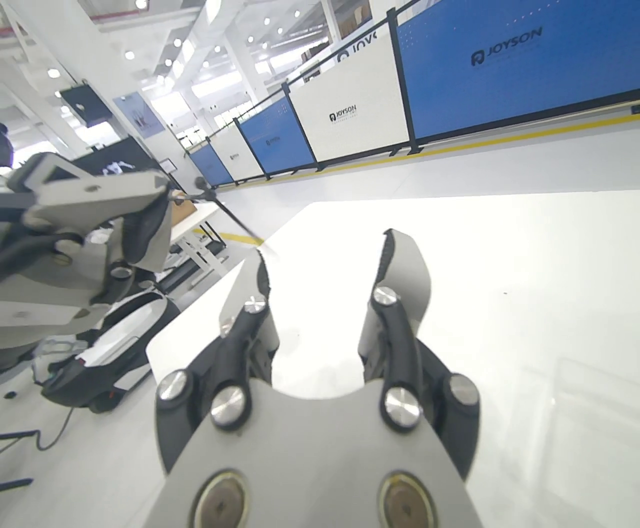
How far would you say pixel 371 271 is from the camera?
0.392 m

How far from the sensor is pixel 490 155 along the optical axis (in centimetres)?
168.3

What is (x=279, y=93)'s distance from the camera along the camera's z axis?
9.393ft

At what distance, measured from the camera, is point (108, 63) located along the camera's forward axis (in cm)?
380.4

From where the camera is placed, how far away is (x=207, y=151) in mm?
4171

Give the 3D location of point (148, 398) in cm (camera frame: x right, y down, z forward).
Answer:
(-107.0, 88.7, 135.3)

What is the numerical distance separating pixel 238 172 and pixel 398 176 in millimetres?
3147

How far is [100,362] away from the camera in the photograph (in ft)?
4.173

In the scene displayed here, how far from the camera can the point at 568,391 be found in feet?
0.616

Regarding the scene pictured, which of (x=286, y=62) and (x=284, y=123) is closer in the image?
(x=284, y=123)

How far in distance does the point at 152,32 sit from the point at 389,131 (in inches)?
234.63

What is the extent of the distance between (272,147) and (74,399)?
3.183m

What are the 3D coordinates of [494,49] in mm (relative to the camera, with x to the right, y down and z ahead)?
(1186, -1416, 1551)

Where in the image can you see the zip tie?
(228, 215)

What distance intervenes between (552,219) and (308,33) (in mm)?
6948

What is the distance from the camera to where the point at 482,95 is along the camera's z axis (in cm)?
174.9

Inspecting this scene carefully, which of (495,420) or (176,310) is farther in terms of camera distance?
(176,310)
